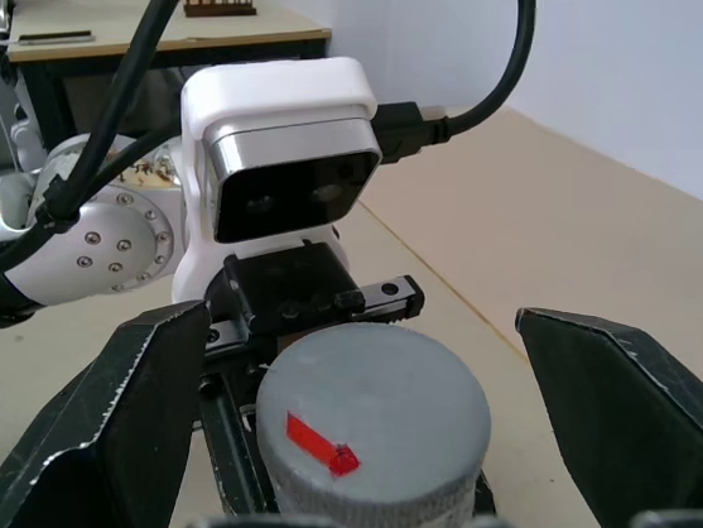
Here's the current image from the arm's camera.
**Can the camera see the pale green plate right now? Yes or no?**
No

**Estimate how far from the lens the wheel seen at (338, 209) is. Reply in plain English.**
There isn't a wheel in this view.

**What is the distance between the camera and the grey lid seen at (370, 409)? Reply in plain English.**
Looks like 9.9 cm.

**Distance of the spot at (352, 147) from camera < 5.3 cm? Yes or no?**
No

**Does the spot at (608, 332) lie beyond 6.2 cm of the camera? Yes or no?**
Yes

